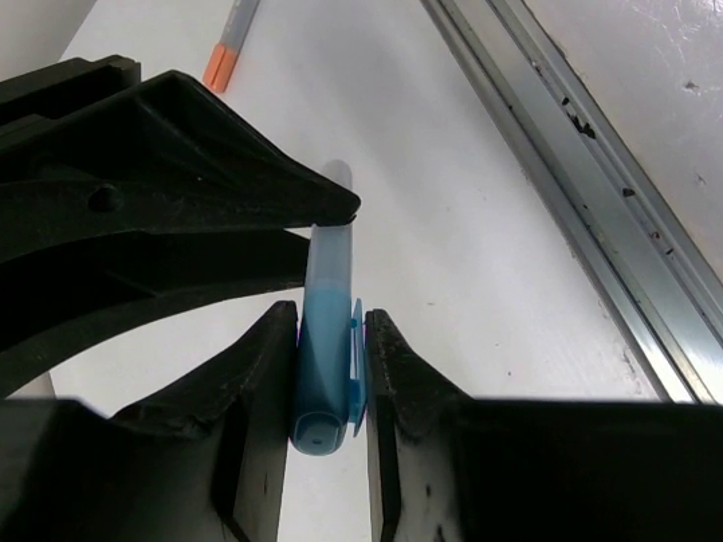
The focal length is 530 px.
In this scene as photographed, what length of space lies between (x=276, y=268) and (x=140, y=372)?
1.657ft

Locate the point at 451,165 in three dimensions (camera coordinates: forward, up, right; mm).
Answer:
(391, 78, 67)

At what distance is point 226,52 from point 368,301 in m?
0.280

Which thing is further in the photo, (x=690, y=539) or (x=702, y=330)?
(x=702, y=330)

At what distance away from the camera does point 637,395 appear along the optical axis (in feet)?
1.079

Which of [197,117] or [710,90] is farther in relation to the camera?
[710,90]

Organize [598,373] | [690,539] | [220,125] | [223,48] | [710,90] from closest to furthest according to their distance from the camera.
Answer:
1. [690,539]
2. [220,125]
3. [710,90]
4. [598,373]
5. [223,48]

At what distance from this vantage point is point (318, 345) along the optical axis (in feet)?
0.439

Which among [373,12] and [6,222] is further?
[373,12]

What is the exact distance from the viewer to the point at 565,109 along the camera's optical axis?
0.350 m

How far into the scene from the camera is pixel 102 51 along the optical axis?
25.25 inches

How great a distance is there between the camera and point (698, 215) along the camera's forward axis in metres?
0.302

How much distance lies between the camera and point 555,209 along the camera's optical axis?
35.3 cm

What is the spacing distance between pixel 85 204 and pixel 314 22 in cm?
38.2

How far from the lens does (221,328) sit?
534mm

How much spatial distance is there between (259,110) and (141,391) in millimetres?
357

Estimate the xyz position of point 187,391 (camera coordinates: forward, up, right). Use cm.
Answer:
(8.5, -1.9, -2.8)

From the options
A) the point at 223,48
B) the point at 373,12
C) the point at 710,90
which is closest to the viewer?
the point at 710,90

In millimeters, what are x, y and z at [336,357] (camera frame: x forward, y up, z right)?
(132, -21, -6)

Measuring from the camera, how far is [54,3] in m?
0.689

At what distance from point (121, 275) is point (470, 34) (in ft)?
1.044

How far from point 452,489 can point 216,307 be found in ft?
1.713

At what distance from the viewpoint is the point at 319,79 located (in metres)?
0.455
